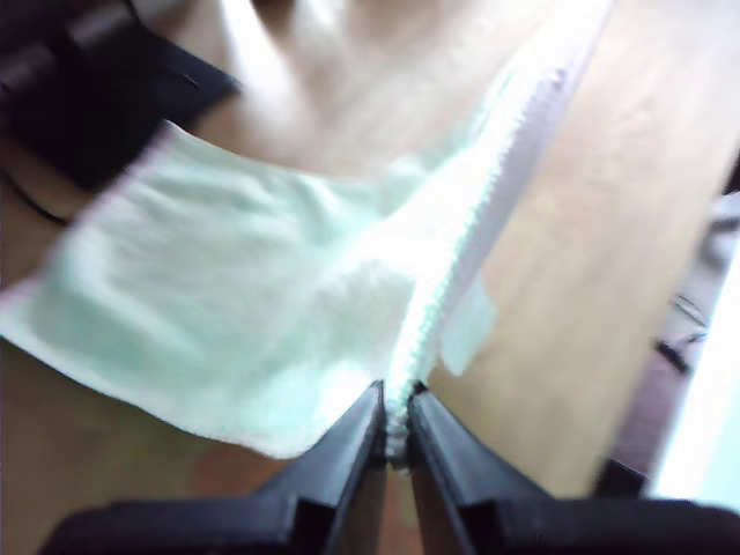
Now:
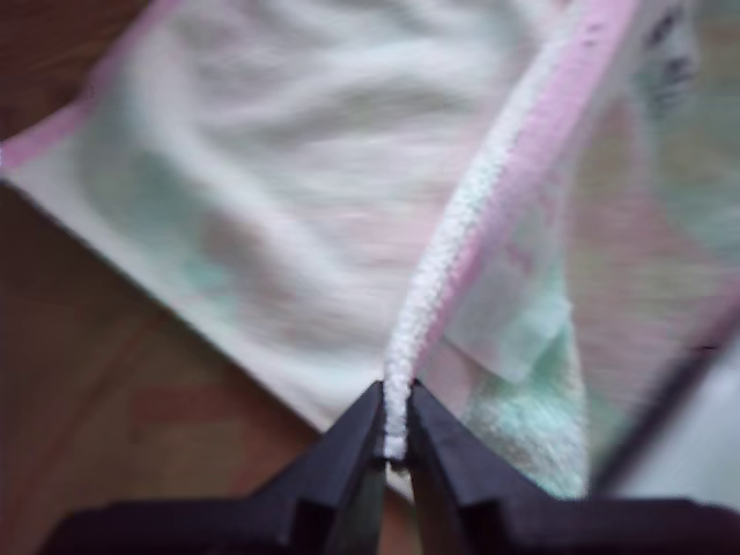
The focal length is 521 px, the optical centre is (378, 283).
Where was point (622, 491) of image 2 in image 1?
hidden
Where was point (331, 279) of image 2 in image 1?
hidden
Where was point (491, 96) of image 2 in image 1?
[496, 273]
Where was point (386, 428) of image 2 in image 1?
moved
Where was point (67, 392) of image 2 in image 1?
hidden
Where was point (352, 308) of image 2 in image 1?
hidden
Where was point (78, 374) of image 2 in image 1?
hidden
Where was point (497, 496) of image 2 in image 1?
on the gripper
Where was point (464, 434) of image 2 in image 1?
on the gripper
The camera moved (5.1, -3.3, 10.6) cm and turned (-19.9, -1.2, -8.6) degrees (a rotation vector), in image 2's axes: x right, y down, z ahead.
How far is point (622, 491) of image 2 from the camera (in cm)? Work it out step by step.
In image 1: hidden, so can't triangulate
Estimated depth: about 22.5 cm
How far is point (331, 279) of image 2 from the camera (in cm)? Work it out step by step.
In image 1: hidden, so can't triangulate
Estimated depth: about 24.2 cm
